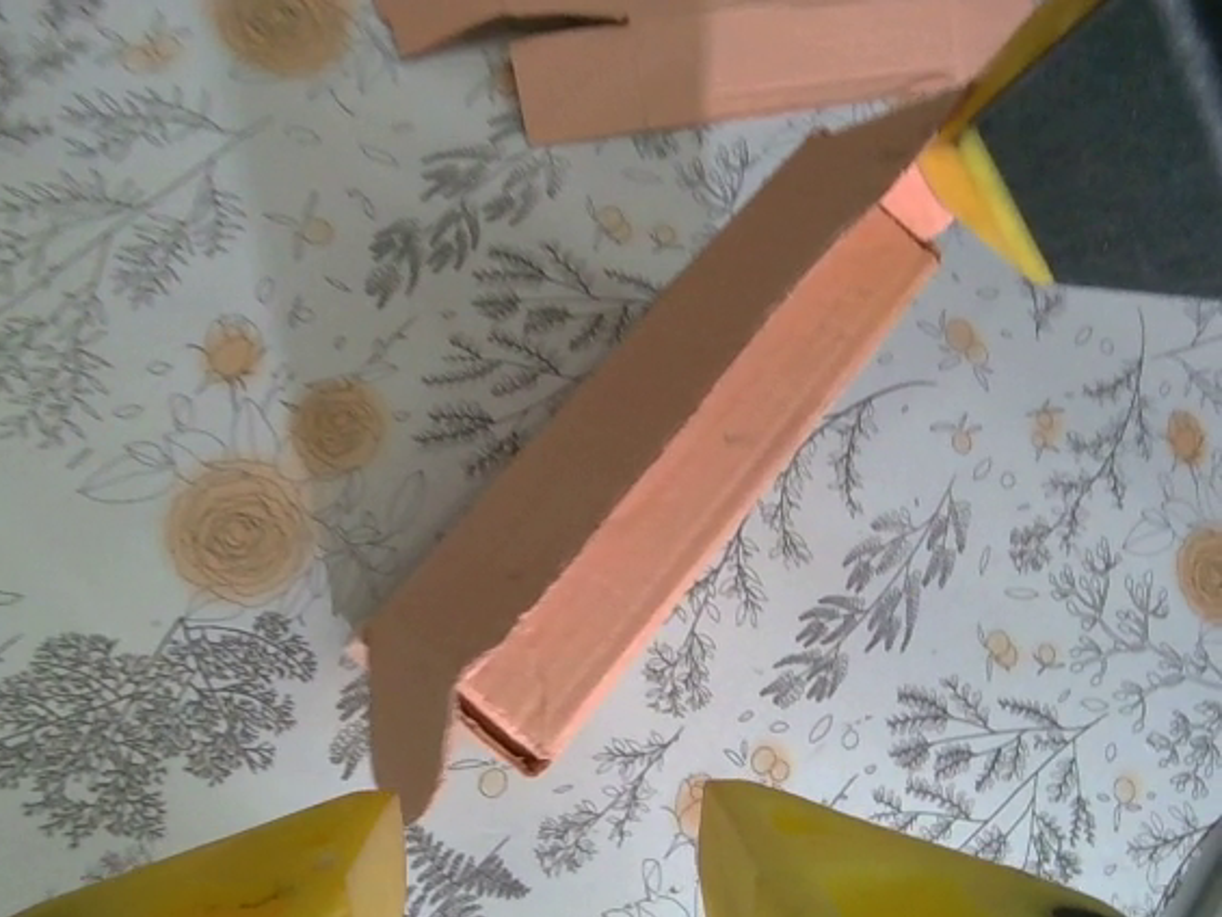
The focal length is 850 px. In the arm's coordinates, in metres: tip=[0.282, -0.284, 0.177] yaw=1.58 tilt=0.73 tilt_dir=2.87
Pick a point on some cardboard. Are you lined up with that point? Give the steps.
Cardboard: pixel (667, 496)
Where the gripper would land if lowered vertically: (421, 769)
Error right in the picture ≈ 0.035 m
Error up in the picture ≈ 0.054 m
Picture right, in the arm's axes = (cos(yaw), sin(yaw)) = (cos(1.58), sin(1.58)) = (-0.009, 1.000)
Picture up, in the arm's axes = (-sin(yaw), cos(yaw)) = (-1.000, -0.009)
Move = error right · picture right + error up · picture up = 0.035 · (-0.009, 1.000) + 0.054 · (-1.000, -0.009) = (-0.054, 0.035) m
New position = tip + move = (0.282, -0.284) + (-0.054, 0.035) = (0.228, -0.249) m
Distance to move = √((-0.054)² + 0.035²) = 0.064 m
Lined up (within 0.02 m)? 0.064 ≥ 0.02, so no
